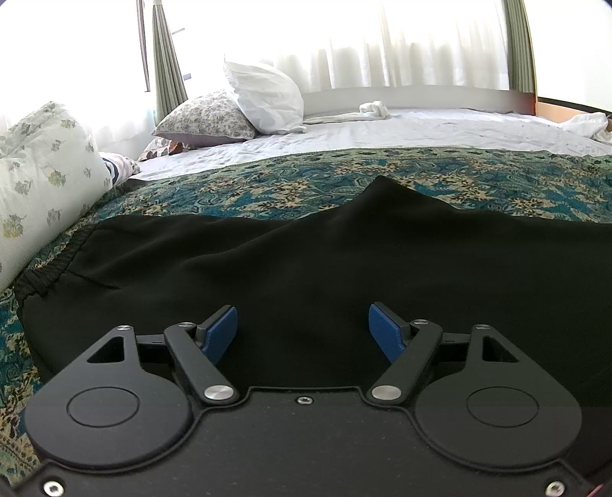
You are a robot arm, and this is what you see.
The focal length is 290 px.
(1) Compute the depth of the surface at column 317, row 159 in camera coordinates. I need it in inches. Format: JSON
Solution: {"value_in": 20.8}
(2) From this vantage point, how far off is the surface at column 480, row 348 in inches? Format: JSON
Solution: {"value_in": 2.8}
(3) Guess how far the surface at column 266, row 336 is from the lens. I need it in inches. Format: JSON
Solution: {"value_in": 5.9}
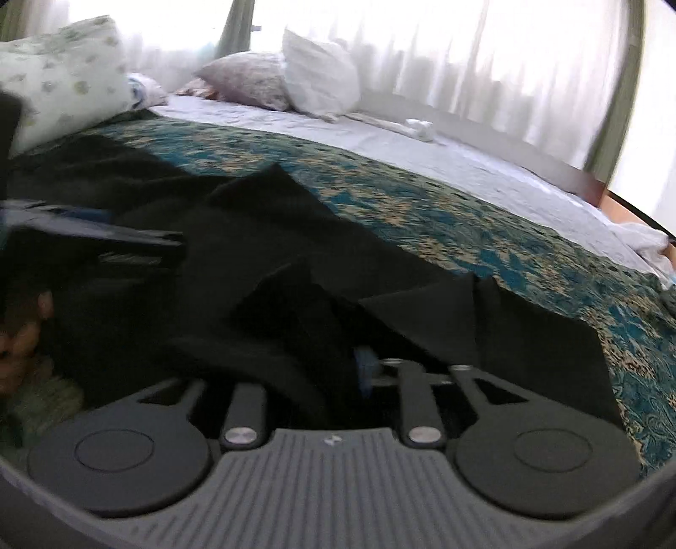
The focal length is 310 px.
(4) Compute the depth of the surface at column 500, row 76 in camera coordinates. I need it in inches. Format: JSON
Solution: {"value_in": 49.8}
(5) From this vantage point, how far off is the surface at column 512, row 94 in inches? Format: JSON
Solution: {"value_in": 51.0}
(6) Guess how far the surface at column 118, row 174 is from the lens. I need it in inches. Format: JSON
Solution: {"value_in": 11.2}
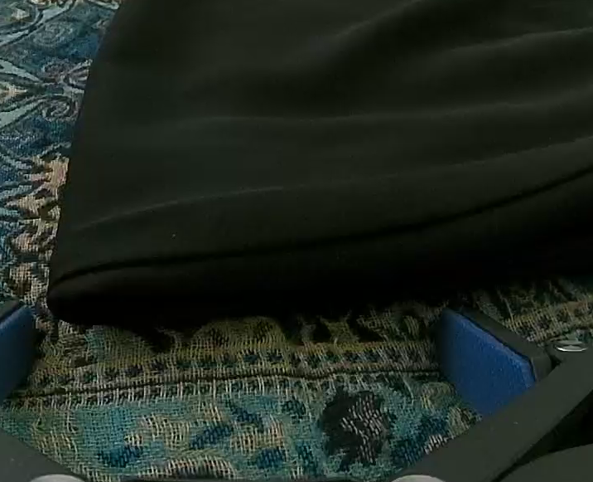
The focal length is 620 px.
(7) Compute the depth of the surface at column 561, row 369 in camera coordinates. I need it in inches. Format: JSON
Solution: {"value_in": 3.5}
(8) From this vantage point, how far off is the surface at column 422, row 244 in inches? Format: JSON
Solution: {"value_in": 6.1}
(9) Guess how far the surface at column 277, row 148 is from the lens. I need it in inches. Format: JSON
Solution: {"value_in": 7.3}
